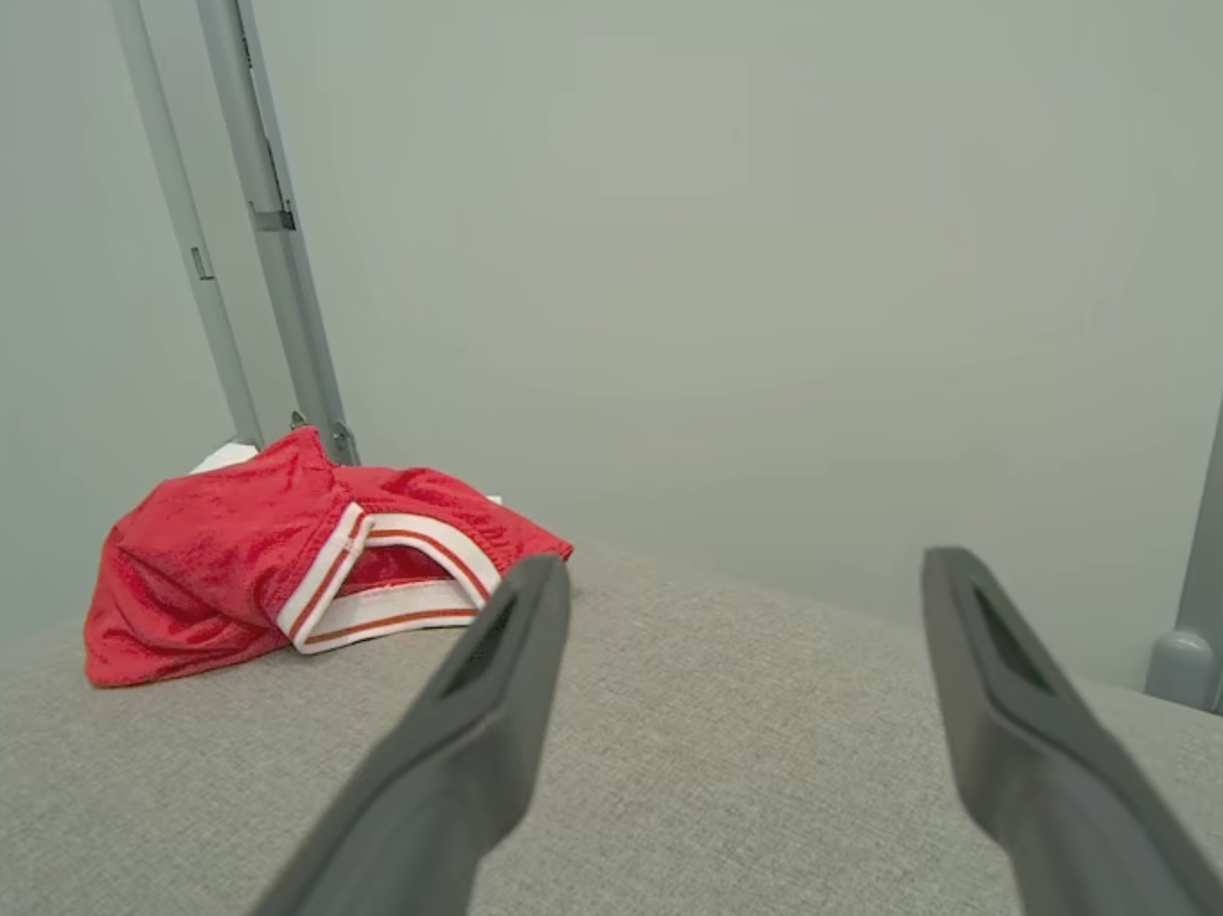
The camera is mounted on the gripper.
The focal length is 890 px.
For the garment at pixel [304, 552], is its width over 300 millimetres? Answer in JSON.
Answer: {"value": false}
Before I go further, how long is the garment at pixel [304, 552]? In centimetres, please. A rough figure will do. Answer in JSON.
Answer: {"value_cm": 18}
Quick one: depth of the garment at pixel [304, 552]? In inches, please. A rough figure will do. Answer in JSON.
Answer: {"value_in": 15}
